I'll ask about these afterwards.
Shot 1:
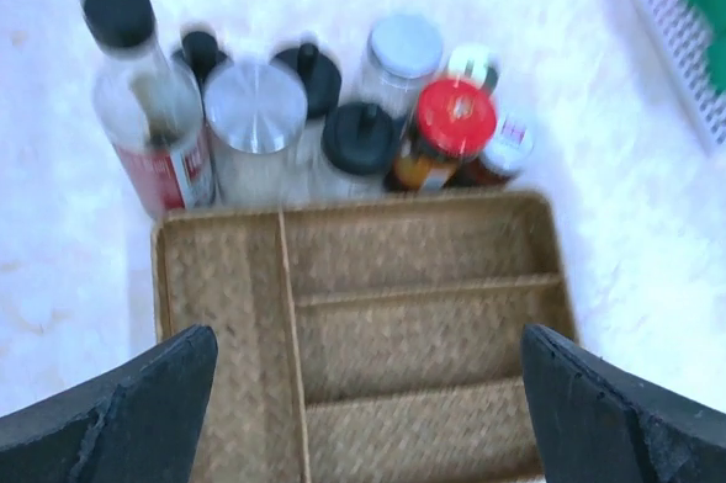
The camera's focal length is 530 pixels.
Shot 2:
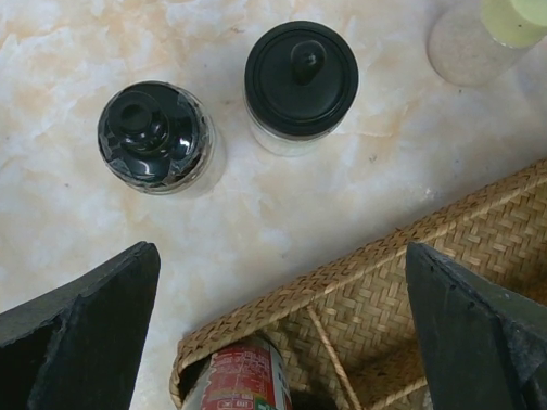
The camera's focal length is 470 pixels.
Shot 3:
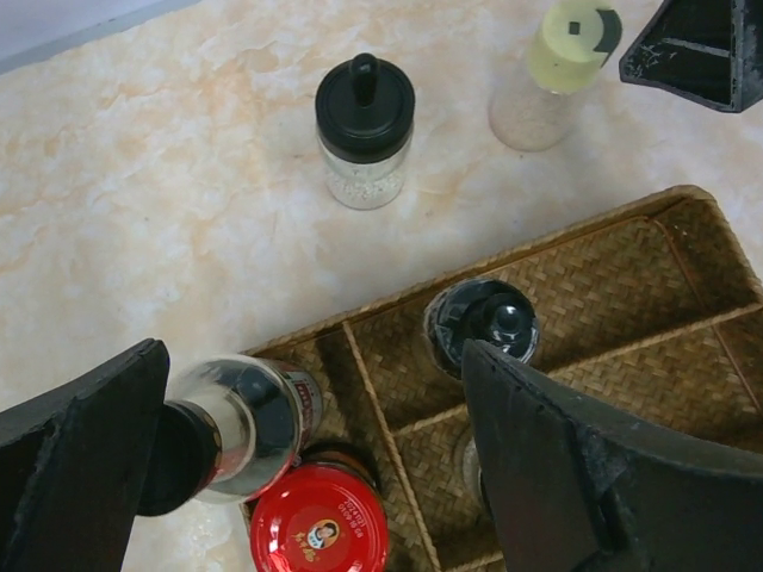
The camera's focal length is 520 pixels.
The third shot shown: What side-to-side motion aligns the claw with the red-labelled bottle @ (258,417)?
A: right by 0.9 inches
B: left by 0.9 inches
B: left by 0.9 inches
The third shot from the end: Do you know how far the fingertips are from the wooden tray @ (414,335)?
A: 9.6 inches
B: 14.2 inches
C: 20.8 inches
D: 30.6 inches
B: 14.2 inches
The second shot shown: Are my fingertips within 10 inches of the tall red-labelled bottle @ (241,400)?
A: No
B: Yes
B: Yes
